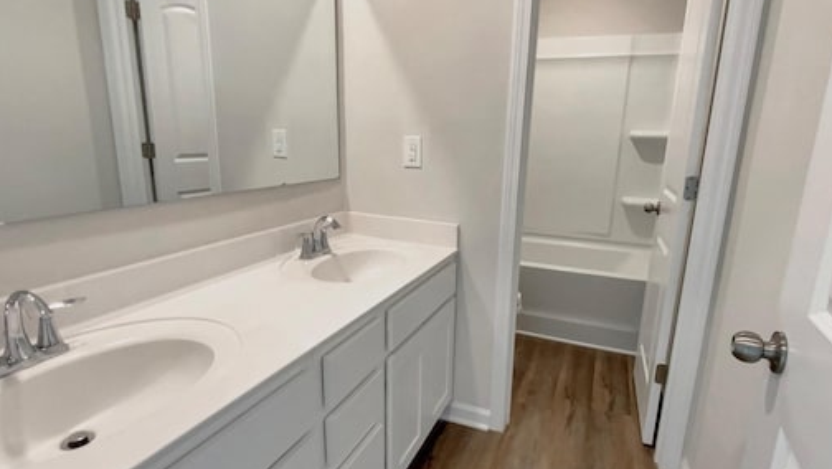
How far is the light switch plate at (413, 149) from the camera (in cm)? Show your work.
Edges: (412, 134), (412, 169)
True span ~ 13.8 cm
Span in pixels = 169 - 134 = 35 px
Focal length ~ 430 px
Distance = focal length * true span / span in pixels = 430 * 13.8 / 35 = 169.5 cm
